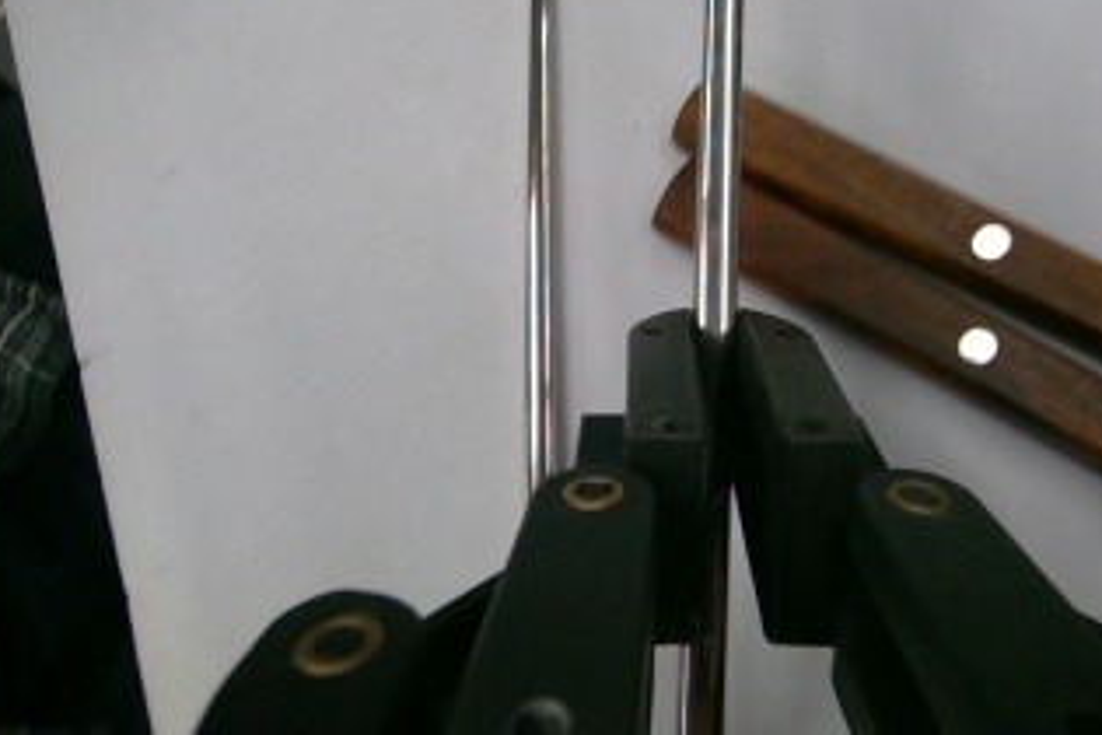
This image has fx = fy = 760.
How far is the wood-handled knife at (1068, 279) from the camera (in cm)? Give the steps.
True size ≈ 1.3 cm
Edges: (1047, 323), (1081, 254)
Size in the image = √((1081 − 1047)² + (323 − 254)²) = 77 px
Distance from the camera = focal length × true size / size in the image = 760 × 1.3 / 77 = 12.8 cm
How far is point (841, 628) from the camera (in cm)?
7.3
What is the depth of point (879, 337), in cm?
13.1
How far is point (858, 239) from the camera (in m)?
0.137
